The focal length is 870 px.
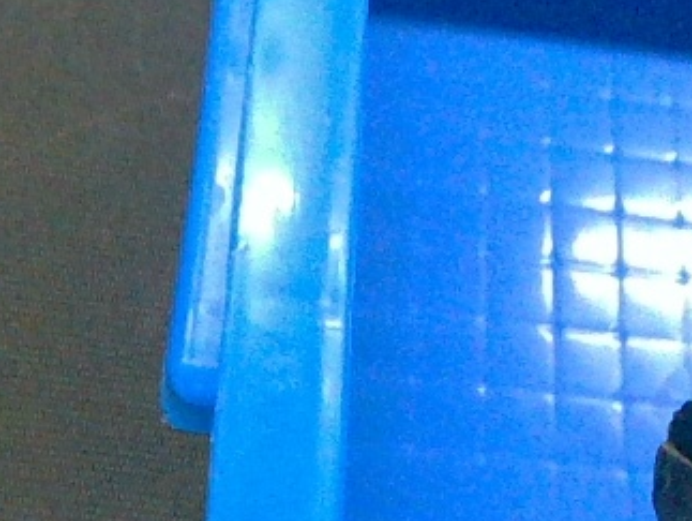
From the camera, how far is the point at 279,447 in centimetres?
9.7

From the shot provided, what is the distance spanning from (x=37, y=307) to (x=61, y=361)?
1.9 centimetres

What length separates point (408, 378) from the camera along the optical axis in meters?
0.269

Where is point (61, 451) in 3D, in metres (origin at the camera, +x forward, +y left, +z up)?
(0.248, 0.084, -0.057)

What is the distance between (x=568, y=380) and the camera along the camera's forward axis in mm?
280

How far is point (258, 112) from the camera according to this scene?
0.360ft

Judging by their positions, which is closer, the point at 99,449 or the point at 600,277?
the point at 99,449

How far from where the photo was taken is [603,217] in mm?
302

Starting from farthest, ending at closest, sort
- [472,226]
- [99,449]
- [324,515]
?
[472,226] → [99,449] → [324,515]

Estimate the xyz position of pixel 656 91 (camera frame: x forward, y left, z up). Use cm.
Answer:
(32.3, -10.9, 6.0)

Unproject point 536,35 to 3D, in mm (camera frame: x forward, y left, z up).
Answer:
(321, -67, 81)

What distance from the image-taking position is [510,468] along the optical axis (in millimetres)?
266

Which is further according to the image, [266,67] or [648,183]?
[648,183]

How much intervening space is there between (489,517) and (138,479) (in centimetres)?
10.3

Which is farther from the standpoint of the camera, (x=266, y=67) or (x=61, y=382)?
(x=61, y=382)

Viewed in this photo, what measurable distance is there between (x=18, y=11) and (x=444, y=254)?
0.172 m

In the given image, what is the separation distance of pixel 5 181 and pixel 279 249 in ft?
0.649

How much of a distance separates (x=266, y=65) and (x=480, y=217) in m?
0.189

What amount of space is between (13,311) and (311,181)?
0.181m

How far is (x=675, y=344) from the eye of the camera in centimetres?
29.1

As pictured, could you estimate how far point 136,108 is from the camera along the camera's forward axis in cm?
29.1

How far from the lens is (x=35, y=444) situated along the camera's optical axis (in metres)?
0.247

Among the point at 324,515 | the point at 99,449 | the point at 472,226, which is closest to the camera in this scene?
the point at 324,515
